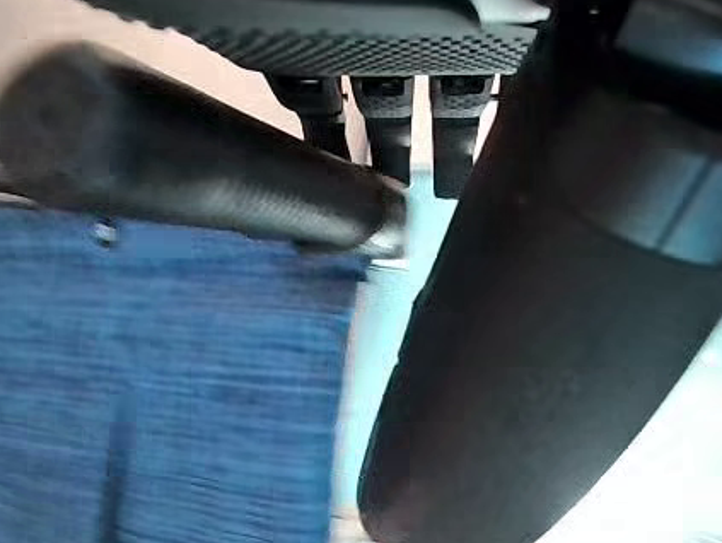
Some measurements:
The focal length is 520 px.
Operator: Which is nearer to the camera, would you say: the point at <675, 231> or the point at <401, 449>? Tell me briefly.
Robot: The nearer one is the point at <675, 231>.
Operator: Which is farther away in this picture, the point at <209, 214> or the point at <577, 313>? Tell me briefly.
Robot: The point at <209, 214> lies farther out.
Operator: How much distance lies between the point at <401, 449> and the point at <29, 173>, point to point in centimeters? No need to be exact. Tell me briefly.
Robot: Straight line: 7 cm.
Operator: Please report the distance between the lens and the point at <123, 210>. I need it in centimeters. No need to be exact. Tell me briefly.
Robot: 9 cm.
Operator: From where this photo was taken, how far away is the point at <29, 173> in centimeters? No need to be exact. Tell me briefly.
Robot: The depth is 8 cm.
